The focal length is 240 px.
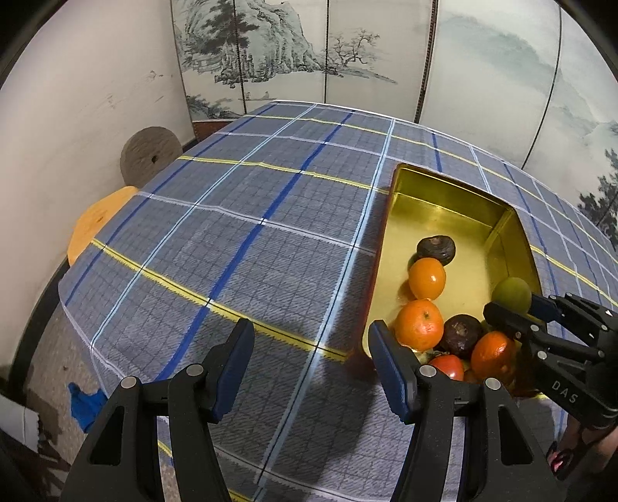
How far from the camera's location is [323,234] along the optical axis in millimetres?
246

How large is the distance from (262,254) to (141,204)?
228 millimetres

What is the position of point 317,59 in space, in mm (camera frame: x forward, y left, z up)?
(808, -36, 943)

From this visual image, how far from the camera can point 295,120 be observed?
45.3cm

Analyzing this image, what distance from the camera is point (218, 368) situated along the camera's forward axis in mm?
76

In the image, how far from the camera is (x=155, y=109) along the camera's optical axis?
105.0 centimetres

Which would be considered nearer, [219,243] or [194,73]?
[219,243]

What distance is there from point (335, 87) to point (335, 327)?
43.48 inches

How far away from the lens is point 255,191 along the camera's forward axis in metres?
0.291

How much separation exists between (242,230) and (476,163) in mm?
485

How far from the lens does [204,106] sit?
3.955 feet

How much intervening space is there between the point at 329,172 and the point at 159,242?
0.243 metres

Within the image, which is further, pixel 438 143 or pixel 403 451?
pixel 438 143

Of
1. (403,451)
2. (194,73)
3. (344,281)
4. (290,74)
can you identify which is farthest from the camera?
(194,73)

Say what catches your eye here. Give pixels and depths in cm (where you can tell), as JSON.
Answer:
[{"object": "gold metal tin", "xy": [444, 193], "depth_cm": 25.9}, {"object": "plaid tablecloth", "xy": [240, 232], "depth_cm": 24.9}, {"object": "green fruit", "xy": [512, 294], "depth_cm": 13.0}, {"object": "painted folding screen", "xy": [309, 58], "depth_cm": 81.6}, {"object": "orange stool", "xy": [97, 224]}, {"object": "round grey stool", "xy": [149, 155], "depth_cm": 110.9}]

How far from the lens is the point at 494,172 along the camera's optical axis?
368mm

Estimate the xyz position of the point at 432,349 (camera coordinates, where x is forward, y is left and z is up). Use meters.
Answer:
(0.169, -0.102, -0.073)

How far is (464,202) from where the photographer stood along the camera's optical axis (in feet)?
0.836
